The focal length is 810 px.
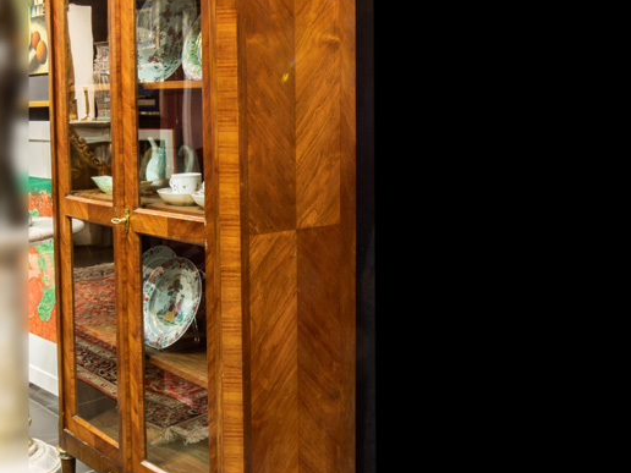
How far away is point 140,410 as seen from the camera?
214 centimetres

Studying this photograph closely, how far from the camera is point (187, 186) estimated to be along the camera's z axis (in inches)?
78.5

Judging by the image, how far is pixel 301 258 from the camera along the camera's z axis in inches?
75.9

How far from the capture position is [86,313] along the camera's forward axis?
2.34 m

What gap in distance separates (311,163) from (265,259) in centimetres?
26

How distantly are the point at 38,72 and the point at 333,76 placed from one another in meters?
1.63

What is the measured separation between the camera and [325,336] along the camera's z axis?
2.01 m

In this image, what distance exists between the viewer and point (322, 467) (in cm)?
204

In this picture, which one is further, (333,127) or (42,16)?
(42,16)

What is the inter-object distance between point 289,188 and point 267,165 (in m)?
0.08

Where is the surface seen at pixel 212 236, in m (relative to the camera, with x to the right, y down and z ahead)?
(-0.24, 0.00, 1.85)

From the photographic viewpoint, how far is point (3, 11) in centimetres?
34

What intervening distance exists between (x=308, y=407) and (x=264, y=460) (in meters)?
0.17

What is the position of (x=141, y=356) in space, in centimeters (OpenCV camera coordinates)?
(-46, 32, 212)

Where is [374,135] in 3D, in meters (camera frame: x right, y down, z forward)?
(0.15, -0.26, 2.10)

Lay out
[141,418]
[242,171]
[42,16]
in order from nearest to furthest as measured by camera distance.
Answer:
[242,171], [141,418], [42,16]

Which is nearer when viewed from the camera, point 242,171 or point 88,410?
point 242,171

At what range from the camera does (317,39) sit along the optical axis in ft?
6.27

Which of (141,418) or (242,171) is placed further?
(141,418)

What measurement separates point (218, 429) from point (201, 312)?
0.31 metres

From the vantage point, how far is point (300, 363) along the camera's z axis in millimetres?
1952

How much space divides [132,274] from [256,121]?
586 millimetres

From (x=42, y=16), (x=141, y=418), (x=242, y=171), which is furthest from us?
(x=42, y=16)
